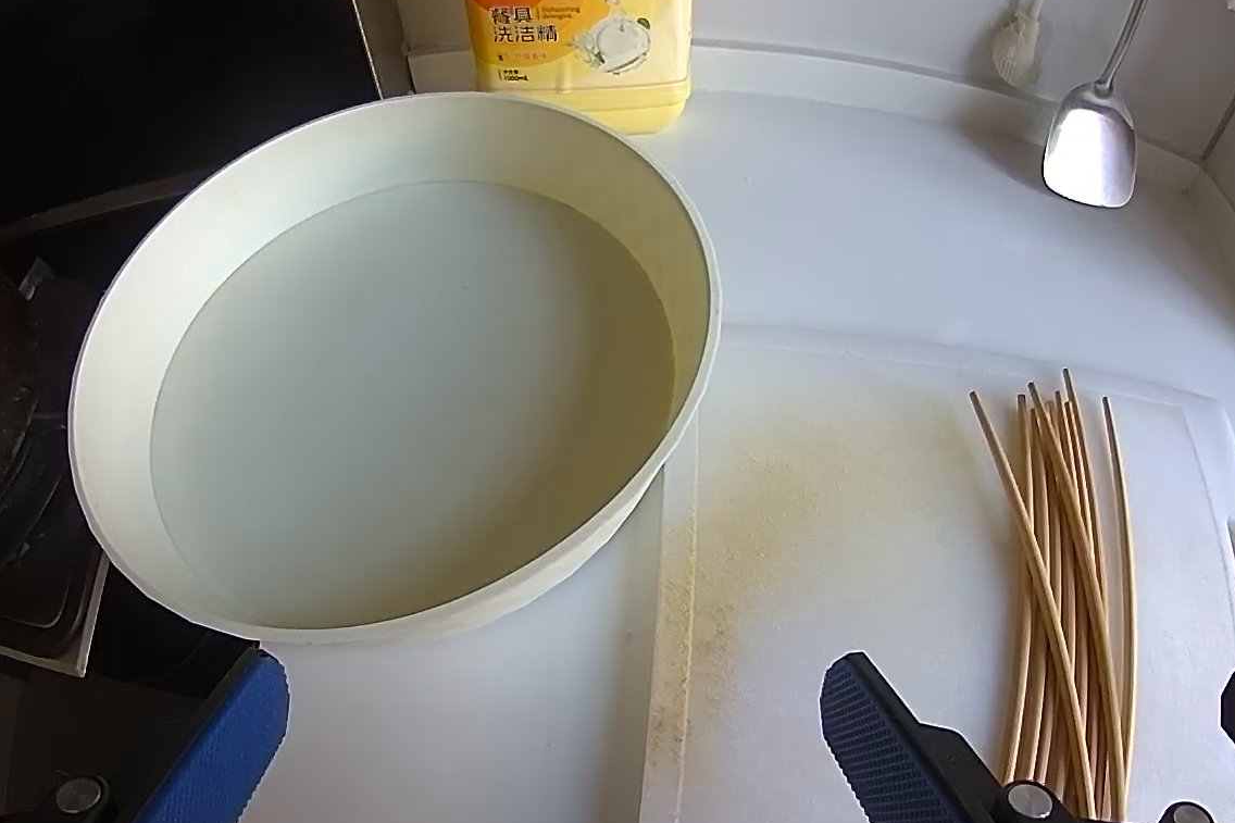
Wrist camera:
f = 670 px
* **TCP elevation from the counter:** 130 millimetres
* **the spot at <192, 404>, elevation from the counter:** 26 millimetres
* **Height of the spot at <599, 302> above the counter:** 23 millimetres
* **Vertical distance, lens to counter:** 261 millimetres
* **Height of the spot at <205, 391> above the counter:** 26 millimetres
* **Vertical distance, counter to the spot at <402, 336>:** 25 millimetres
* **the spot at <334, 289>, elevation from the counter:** 26 millimetres
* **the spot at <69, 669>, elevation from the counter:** 0 millimetres
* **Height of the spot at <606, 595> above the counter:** 0 millimetres
